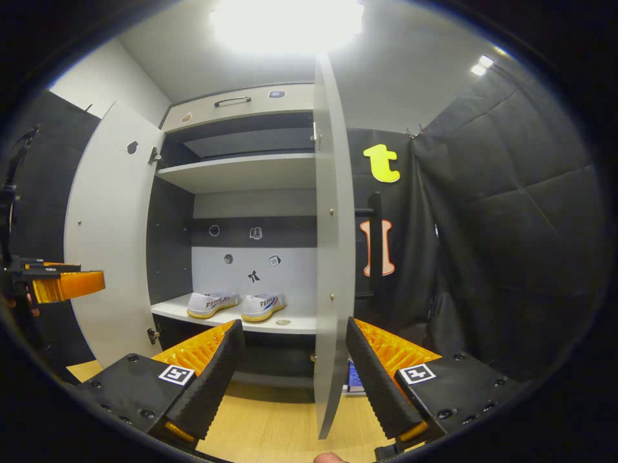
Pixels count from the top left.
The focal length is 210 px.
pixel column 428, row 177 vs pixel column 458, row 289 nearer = pixel column 458, row 289
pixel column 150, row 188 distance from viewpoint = 44.3cm
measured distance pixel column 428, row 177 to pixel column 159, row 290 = 135.7cm
